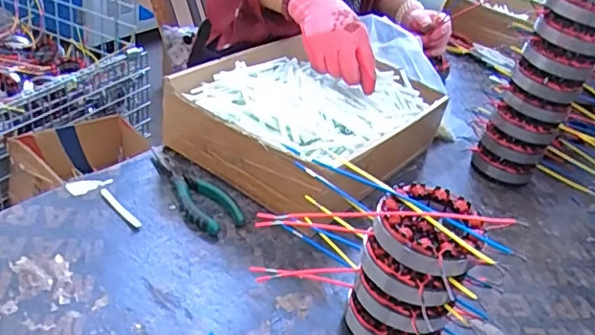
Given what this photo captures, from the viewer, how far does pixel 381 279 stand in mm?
442

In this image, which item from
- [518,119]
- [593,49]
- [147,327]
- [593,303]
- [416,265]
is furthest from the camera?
[518,119]

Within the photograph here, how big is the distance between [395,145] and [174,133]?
0.866 ft

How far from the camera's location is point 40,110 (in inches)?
47.06

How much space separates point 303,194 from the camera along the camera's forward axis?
0.57m

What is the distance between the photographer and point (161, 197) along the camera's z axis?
0.60 metres

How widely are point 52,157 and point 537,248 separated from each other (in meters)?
0.96

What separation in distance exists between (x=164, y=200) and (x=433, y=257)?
311 millimetres

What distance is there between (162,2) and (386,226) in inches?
38.05

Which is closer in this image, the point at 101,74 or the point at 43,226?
the point at 43,226

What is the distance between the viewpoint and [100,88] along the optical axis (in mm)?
1312

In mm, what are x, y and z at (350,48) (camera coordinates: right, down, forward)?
(65, -145, 676)

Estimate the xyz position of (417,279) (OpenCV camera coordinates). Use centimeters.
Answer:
(9.2, 8.6, 42.4)

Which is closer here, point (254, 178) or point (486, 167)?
point (254, 178)

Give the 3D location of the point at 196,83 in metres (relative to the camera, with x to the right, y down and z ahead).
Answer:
(-0.122, -0.102, 0.672)

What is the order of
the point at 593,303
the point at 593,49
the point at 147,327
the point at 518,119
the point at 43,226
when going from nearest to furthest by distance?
the point at 147,327 < the point at 43,226 < the point at 593,303 < the point at 593,49 < the point at 518,119

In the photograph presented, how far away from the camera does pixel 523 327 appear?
54.4 cm

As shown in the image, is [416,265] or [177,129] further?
[177,129]

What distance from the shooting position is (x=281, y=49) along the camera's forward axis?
30.89 inches

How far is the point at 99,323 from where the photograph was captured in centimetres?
45.6

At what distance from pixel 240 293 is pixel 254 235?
0.08 m

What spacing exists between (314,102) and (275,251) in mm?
184

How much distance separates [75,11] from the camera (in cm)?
148.0
